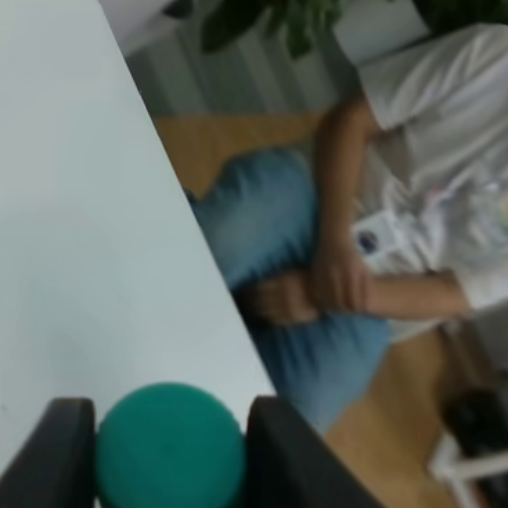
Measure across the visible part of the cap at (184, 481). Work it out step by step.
True size ≈ 1.9 cm
Endpoints: (97, 481), (244, 481)
Apparent size = 244 - 97 = 147 px
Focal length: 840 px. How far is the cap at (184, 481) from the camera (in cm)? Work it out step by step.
Depth = focal length · true size / apparent size = 840 · 1.9 / 147 = 10.9 cm
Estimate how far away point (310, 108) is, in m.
2.699
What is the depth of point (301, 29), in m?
1.351
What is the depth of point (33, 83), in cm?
58.0
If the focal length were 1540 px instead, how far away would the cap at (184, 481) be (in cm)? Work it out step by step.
Depth = focal length · true size / apparent size = 1540 · 1.9 / 147 = 19.9 cm
